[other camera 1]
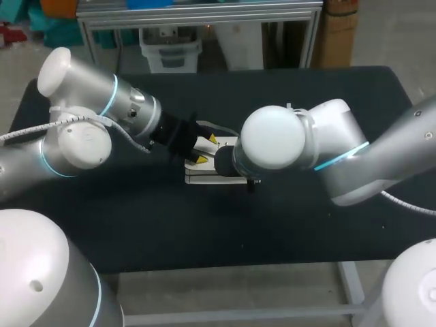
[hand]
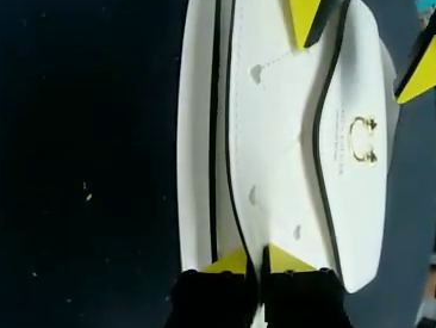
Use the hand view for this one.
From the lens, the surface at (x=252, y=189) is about 101 millimetres away.
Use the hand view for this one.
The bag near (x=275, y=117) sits 103 millimetres from the camera.
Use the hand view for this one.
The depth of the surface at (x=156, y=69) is 125 millimetres.
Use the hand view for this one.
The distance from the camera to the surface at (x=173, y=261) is 131 millimetres.
